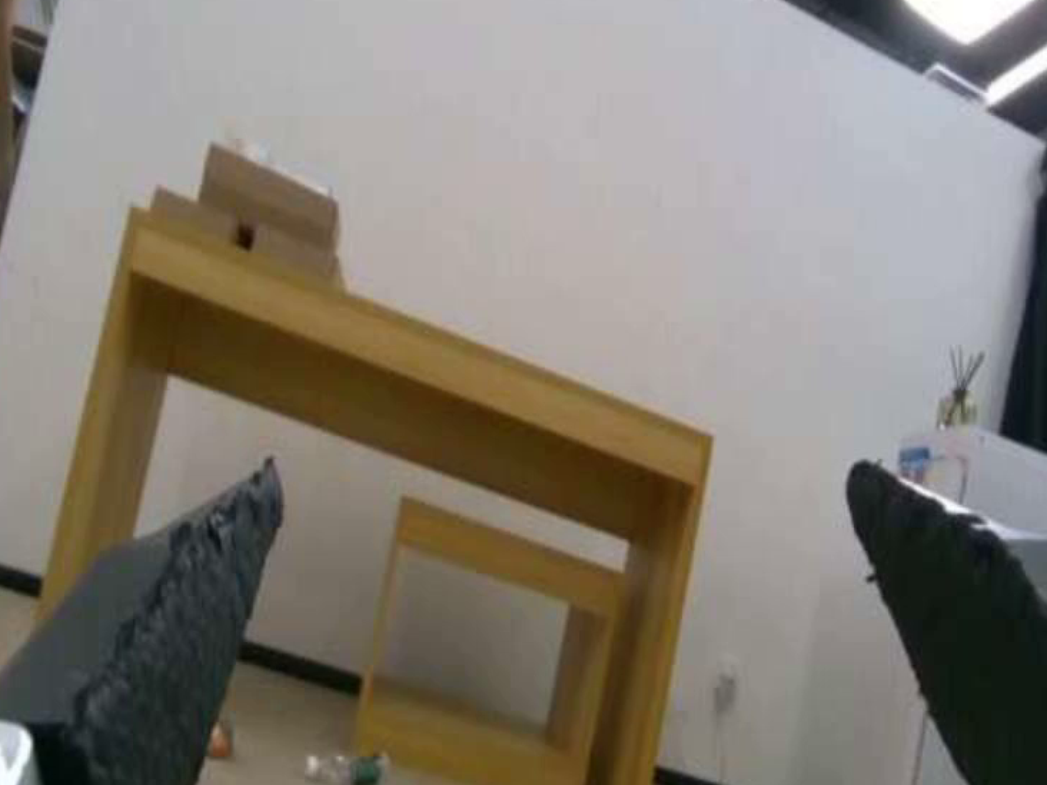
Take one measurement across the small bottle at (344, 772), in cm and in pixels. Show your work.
True span ≈ 16.1 cm
Opposite edges: (305, 772), (386, 772)
Apparent span = 386 - 305 = 81 px
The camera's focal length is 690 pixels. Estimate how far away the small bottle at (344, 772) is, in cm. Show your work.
Depth = focal length * true span / apparent span = 690 * 16.1 / 81 = 137.1 cm
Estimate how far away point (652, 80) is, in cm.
222.5
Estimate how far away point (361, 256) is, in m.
2.054
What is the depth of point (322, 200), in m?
1.520
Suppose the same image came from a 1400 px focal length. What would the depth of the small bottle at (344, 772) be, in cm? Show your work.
Depth = focal length * true span / apparent span = 1400 * 16.1 / 81 = 278.3 cm
